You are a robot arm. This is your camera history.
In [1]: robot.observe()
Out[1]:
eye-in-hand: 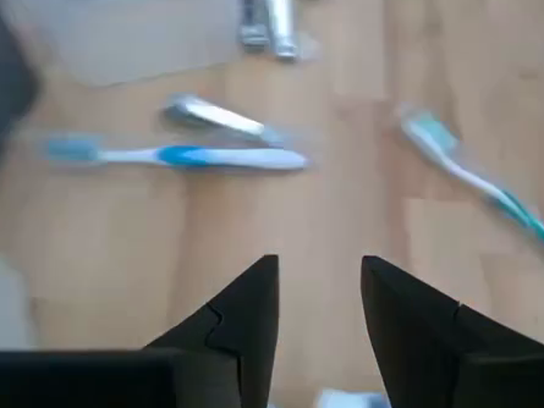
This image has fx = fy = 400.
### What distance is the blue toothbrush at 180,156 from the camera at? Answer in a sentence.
It's about 9.4 in away.

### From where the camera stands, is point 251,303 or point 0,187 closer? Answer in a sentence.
Point 251,303 is the nearer one.

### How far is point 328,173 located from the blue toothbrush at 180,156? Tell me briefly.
3.6 in

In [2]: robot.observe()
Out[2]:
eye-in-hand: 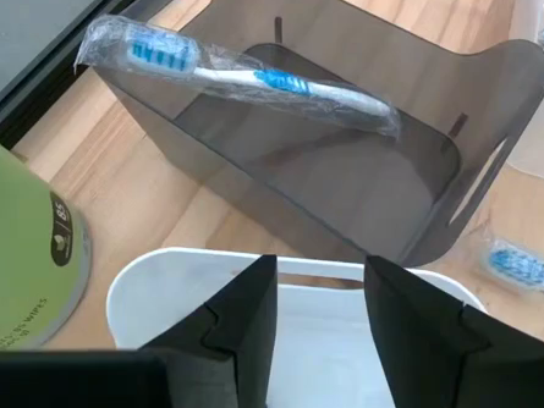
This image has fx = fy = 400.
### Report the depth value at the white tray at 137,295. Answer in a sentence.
It's roughly 5.6 in from the lens.

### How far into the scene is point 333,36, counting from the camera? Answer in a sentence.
That's 10.0 in.

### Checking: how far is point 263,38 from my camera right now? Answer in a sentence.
That's 11.2 in.

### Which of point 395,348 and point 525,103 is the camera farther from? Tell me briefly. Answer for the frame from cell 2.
Point 525,103, by depth.

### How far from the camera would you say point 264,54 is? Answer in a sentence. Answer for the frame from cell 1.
It's about 11.5 in away.

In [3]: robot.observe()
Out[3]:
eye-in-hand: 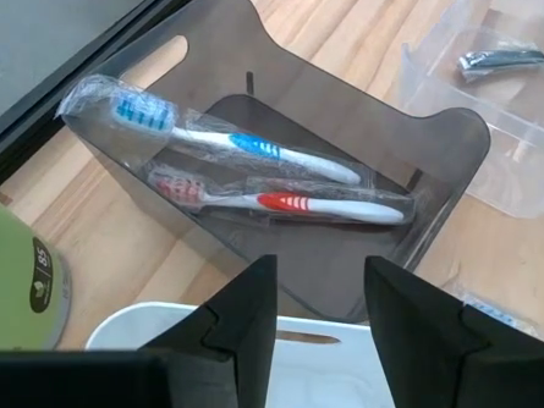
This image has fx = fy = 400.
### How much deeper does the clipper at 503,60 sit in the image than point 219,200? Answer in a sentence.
It's 3.0 in deeper.

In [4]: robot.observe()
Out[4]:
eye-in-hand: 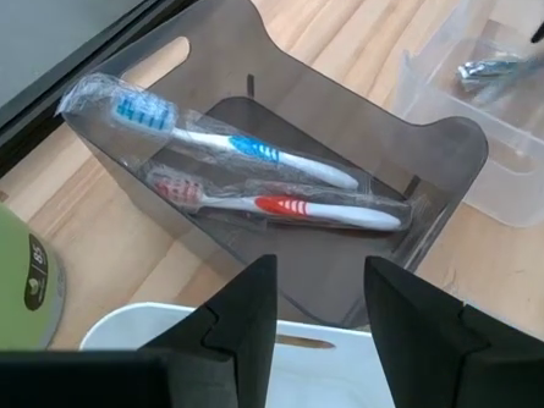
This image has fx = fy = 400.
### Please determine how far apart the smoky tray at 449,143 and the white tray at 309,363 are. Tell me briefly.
Looks like 5.6 in.

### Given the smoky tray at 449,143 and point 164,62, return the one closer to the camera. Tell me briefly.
The smoky tray at 449,143.

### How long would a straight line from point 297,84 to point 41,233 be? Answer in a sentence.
It comes to 7.6 in.

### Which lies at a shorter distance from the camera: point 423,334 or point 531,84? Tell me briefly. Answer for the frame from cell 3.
Point 423,334, it seems.

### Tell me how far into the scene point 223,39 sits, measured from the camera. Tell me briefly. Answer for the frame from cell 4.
Estimated at 10.4 in.

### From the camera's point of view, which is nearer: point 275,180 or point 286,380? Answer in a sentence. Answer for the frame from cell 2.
It's point 286,380.

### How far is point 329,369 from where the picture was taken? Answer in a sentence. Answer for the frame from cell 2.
It's 7.6 in away.

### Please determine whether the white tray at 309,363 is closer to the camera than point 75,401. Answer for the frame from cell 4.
No

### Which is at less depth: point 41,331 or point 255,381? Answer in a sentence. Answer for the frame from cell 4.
Point 255,381 is the nearer one.

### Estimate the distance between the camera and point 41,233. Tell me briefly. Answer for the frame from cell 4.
About 10.0 in from the camera.

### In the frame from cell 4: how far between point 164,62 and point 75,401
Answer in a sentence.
That's roughly 10.4 in.

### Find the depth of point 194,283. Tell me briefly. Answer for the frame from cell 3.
Around 9.4 in.

